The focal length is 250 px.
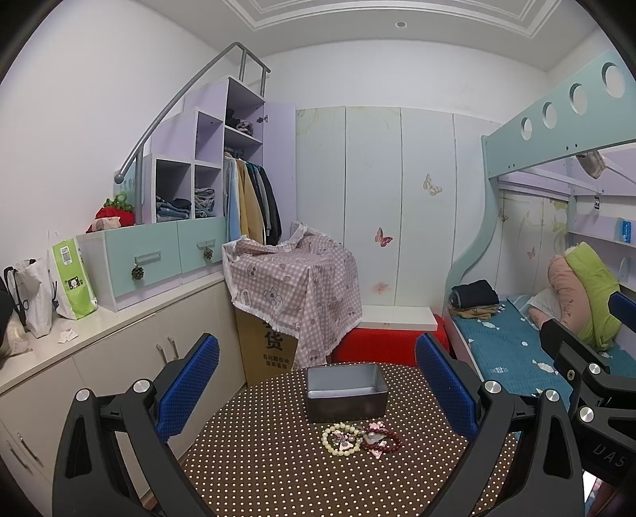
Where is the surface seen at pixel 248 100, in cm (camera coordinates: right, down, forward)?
(-53.0, -124.2, 147.6)

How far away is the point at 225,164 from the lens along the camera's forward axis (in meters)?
1.273

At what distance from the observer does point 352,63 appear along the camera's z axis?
1463 millimetres

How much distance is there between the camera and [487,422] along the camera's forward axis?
4.9 cm

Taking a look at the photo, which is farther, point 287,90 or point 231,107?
point 287,90

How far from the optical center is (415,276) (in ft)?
5.538

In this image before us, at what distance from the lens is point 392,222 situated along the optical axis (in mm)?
1653

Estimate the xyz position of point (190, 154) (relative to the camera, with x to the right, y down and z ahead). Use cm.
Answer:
(-64.0, -55.7, 100.7)

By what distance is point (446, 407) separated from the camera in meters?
0.076

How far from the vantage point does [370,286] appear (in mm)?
1785

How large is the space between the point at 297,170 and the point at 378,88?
3.005 ft

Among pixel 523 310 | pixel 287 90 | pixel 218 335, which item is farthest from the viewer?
pixel 287 90

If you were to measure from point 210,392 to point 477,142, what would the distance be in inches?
90.84

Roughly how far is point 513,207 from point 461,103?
87.5cm

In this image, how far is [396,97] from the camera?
1454 mm

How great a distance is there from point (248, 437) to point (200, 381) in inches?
14.15

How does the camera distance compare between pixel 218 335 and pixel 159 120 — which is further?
pixel 218 335

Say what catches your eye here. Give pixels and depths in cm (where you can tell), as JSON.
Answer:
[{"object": "dark metal box", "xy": [346, 392]}, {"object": "dark red bead bracelet", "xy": [384, 440]}, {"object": "pale bead bracelet", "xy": [341, 438]}, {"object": "round table", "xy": [254, 469], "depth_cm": 27.0}]
